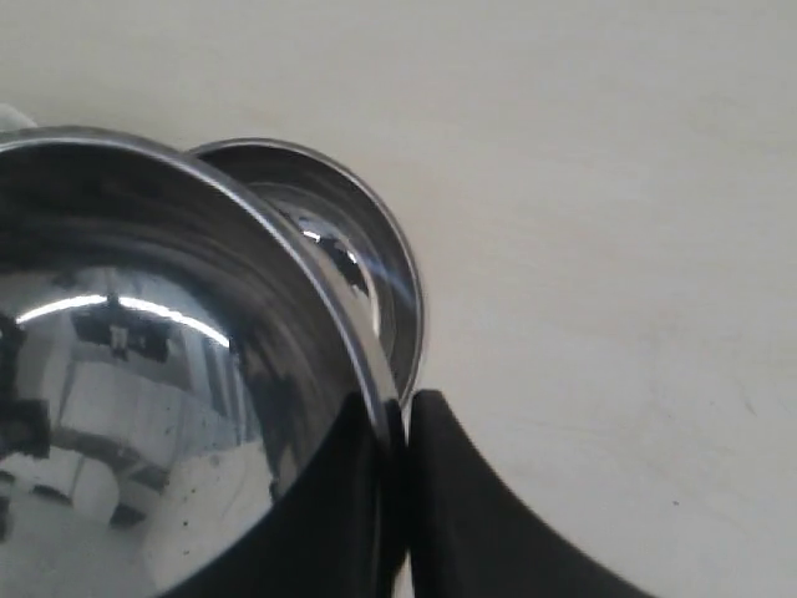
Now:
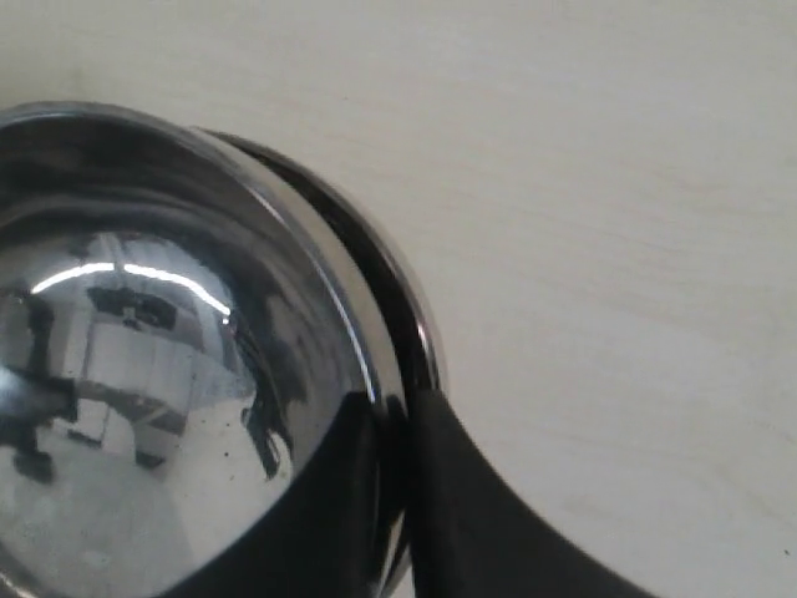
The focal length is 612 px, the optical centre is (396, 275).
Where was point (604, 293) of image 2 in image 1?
[534, 308]
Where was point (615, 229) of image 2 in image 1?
[540, 264]
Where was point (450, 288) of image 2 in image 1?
[428, 305]
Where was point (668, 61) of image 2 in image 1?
[571, 155]
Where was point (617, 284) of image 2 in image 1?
[542, 302]
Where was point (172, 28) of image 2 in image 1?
[237, 127]
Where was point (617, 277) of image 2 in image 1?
[542, 297]
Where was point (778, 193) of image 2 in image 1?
[646, 240]
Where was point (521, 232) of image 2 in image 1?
[477, 266]
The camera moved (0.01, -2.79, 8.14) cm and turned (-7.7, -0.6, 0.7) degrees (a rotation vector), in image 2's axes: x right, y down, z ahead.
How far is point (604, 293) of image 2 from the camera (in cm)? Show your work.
In image 1: (534, 308)
Lens distortion: small
Without the rotation = (534, 308) rotated by (7.7, 0.6, -0.7) degrees = (541, 224)
Disparity in y = 224 − 293 = -69 px
Pixels from centre = 224 − 275 = -51 px
Depth = (focal length × move down − pixels from centre × move ahead) ÷ disparity = (612 × (-2.79) − (-51) × 8.14) ÷ (-69) = (-1707.48 − (-415.14)) ÷ (-69) = -1292.34 ÷ (-69) = 18.7 cm
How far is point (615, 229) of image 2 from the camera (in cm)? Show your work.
In image 1: (540, 264)
Lens distortion: small
Without the rotation = (540, 264) rotated by (7.7, 0.6, -0.7) degrees = (548, 179)
Disparity in x = 548 − 615 = -67 px
Pixels from centre = 548 − 396 = 152 px
Depth = (focal length × move right − pixels from centre × move ahead) ÷ disparity = (612 × 0.01 − 152 × 8.14) ÷ (-67) = (6.12 − 1237.28) ÷ (-67) = -1231.16 ÷ (-67) = 18.4 cm
